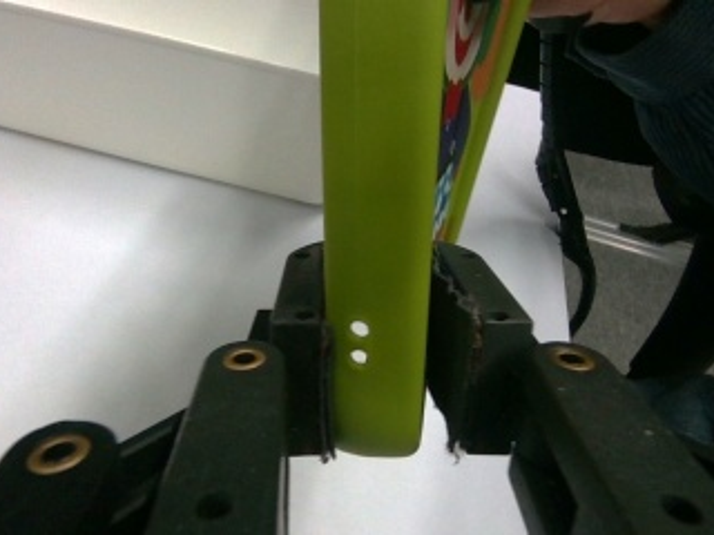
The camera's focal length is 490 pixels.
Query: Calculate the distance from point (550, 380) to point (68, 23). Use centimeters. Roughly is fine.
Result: about 29 centimeters
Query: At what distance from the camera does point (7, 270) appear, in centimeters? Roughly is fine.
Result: about 25 centimeters
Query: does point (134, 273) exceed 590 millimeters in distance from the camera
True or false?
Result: false
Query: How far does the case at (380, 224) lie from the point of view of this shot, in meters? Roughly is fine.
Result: about 0.07 meters
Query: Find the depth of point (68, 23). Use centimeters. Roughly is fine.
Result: about 24 centimeters
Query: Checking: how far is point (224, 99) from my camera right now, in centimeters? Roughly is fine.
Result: about 26 centimeters
